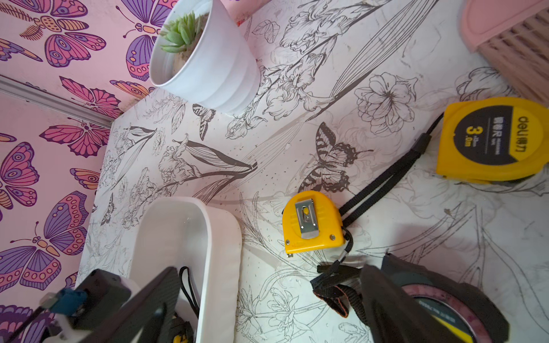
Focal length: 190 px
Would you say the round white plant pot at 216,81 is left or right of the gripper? Left
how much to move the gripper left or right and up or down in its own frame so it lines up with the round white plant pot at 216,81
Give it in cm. Left: 6.9 cm, then up: 7.1 cm
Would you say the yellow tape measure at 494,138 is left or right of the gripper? Right
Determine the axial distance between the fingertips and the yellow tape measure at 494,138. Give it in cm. 6.2 cm
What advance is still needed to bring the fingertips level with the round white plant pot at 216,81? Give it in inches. 7.7 in
